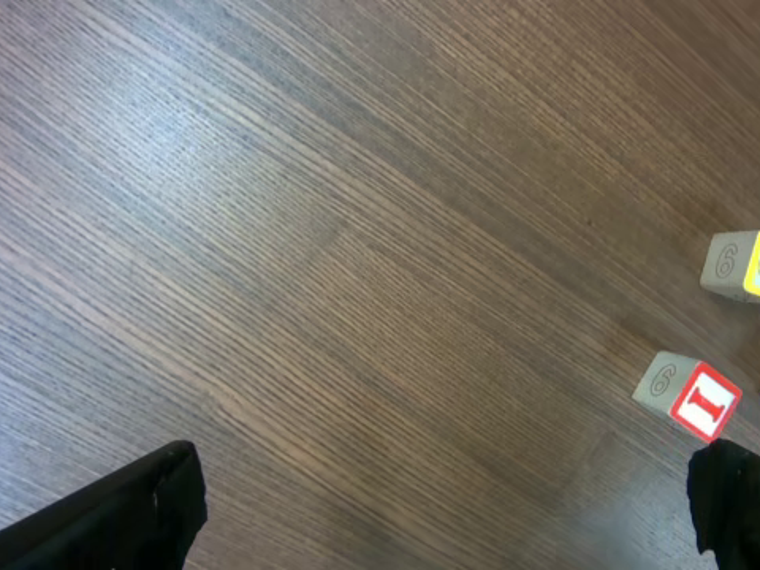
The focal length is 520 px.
How far in the gripper's pointing direction does the yellow-faced cube at [751, 271] lie beyond the fingertips (millimeters)? Digits only.
=> 148
Checking alignment with the yellow-faced cube at [751, 271]: does the arm go left or right?
=> right
